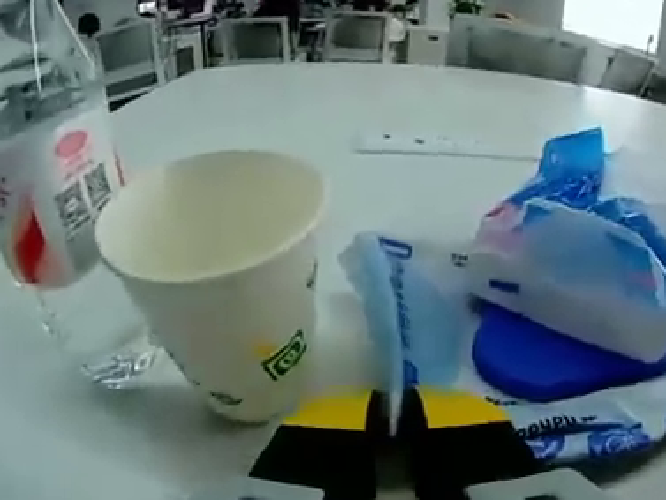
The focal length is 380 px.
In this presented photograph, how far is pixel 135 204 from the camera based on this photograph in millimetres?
113

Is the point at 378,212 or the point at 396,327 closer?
the point at 396,327

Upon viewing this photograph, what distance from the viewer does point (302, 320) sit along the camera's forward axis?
11.2 centimetres

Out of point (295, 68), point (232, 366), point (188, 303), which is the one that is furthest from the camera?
point (295, 68)

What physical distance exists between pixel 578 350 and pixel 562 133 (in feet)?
1.386

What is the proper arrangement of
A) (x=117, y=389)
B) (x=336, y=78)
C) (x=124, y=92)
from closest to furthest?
1. (x=117, y=389)
2. (x=336, y=78)
3. (x=124, y=92)

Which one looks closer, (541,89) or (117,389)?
(117,389)

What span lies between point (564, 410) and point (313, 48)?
2411mm

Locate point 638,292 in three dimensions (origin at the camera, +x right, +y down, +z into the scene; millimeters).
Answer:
(110, 19, 102)

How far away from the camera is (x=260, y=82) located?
64.9 cm

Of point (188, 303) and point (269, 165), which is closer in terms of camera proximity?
point (188, 303)

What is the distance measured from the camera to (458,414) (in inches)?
3.41

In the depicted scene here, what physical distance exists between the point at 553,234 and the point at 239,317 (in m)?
0.113

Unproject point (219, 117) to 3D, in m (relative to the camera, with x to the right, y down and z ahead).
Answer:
(-0.159, -0.172, 0.466)

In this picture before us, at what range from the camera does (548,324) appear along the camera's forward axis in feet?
0.430

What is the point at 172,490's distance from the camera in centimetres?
11.1

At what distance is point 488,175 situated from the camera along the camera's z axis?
0.311 m

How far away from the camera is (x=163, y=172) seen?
123 millimetres

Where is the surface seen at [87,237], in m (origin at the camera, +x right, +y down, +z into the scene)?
(-0.083, -0.002, 0.106)

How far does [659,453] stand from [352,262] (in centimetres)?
16.9

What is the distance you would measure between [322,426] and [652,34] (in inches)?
126.77

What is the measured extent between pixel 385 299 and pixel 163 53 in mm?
2723

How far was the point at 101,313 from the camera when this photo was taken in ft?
0.604
